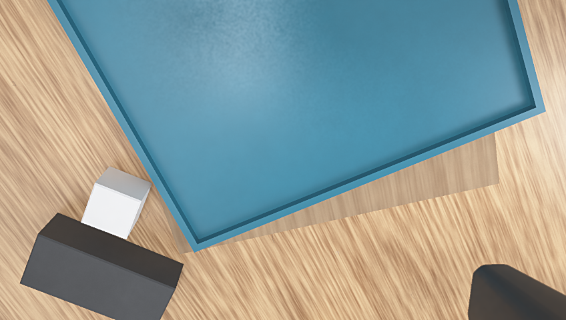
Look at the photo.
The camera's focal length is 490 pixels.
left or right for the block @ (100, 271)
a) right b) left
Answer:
b
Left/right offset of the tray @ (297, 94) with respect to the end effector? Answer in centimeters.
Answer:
2.0 cm right
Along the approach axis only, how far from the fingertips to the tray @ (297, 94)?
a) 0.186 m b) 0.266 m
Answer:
b
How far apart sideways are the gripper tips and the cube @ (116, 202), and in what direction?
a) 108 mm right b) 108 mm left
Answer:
b
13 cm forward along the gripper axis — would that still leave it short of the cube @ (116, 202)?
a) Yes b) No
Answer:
a
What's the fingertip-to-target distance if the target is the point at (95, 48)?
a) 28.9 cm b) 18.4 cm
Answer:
a
